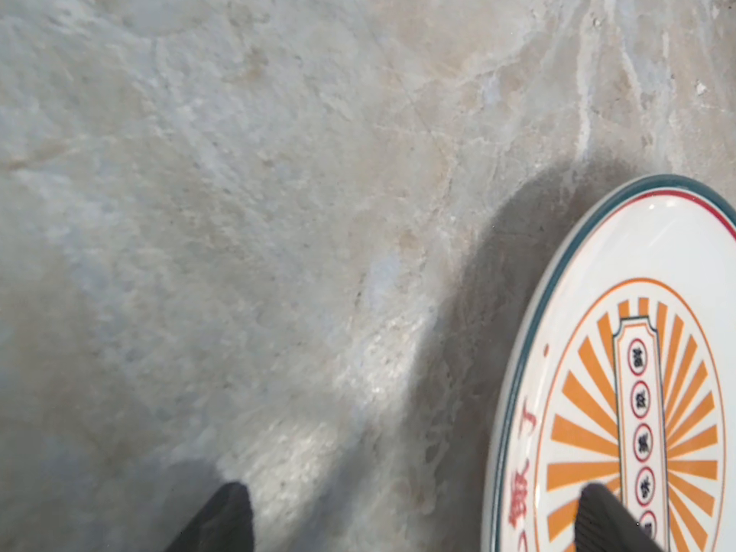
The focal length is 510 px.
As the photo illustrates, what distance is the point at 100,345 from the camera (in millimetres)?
94

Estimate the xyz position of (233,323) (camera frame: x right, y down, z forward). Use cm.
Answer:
(-2.6, 0.8, 10.5)

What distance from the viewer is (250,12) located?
105 millimetres

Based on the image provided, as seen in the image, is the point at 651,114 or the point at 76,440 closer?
the point at 76,440

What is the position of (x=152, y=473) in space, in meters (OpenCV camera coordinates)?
(-0.037, 0.031, 0.099)

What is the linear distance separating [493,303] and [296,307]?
0.06m

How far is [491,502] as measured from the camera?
114mm

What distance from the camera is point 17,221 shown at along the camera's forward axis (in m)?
0.09

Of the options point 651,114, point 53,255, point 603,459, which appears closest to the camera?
point 53,255

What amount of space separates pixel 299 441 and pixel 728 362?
18.1cm

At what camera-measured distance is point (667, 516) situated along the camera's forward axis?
0.18 meters

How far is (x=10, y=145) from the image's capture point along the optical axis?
8.7cm

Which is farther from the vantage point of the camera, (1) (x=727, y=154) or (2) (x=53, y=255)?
(1) (x=727, y=154)

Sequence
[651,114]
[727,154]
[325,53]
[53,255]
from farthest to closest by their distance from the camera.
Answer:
[727,154], [651,114], [325,53], [53,255]

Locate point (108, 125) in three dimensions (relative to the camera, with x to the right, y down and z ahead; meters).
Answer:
(-0.045, -0.025, 0.094)

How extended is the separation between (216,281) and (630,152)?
0.491ft

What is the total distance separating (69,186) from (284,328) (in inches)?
1.77

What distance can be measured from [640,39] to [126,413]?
0.20 meters

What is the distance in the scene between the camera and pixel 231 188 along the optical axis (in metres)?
0.10

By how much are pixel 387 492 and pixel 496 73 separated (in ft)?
0.35

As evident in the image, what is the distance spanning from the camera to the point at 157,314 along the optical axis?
0.322ft

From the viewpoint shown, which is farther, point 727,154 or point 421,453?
point 727,154

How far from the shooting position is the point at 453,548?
0.13m
